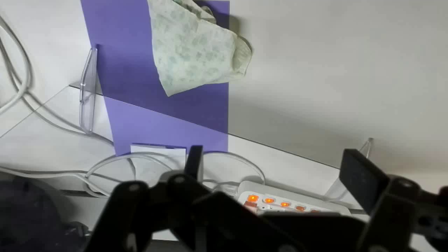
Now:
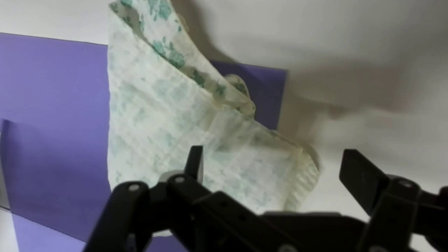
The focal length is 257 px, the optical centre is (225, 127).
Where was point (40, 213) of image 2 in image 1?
[118, 94]
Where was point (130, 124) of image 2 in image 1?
[162, 33]
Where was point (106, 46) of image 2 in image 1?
out of view
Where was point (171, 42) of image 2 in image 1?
out of view
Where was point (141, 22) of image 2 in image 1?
out of view
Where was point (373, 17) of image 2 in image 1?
out of view
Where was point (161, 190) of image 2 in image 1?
on the gripper
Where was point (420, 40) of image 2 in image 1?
out of view
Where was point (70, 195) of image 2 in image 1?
[133, 81]
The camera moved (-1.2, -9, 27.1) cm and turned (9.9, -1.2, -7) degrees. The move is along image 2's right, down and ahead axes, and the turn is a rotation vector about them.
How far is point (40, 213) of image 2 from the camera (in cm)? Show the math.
Same point in image 1: (118, 94)
Lens distortion: small
Without the rotation = (118, 94) rotated by (-9.9, 1.2, 7) degrees = (127, 126)
Disparity in x = 127 − 40 = 87 px
Pixels from centre = 127 − 225 = -98 px
Depth = (focal length × move right − pixels from centre × move ahead) / disparity = (257 × (-1.2) − (-98) × 27.1) / 87 = (-308.4 − (-2655.8)) / 87 = 2347.4 / 87 = 27.0 cm
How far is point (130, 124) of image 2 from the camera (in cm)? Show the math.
Same point in image 1: (162, 33)
Lens distortion: small
Without the rotation = (162, 33) rotated by (-9.9, 1.2, 7) degrees = (179, 75)
Disparity in x = 179 − 130 = 49 px
Pixels from centre = 179 − 225 = -46 px
Depth = (focal length × move right − pixels from centre × move ahead) / disparity = (257 × (-1.2) − (-46) × 27.1) / 49 = (-308.4 − (-1246.6)) / 49 = 938.2 / 49 = 19.1 cm
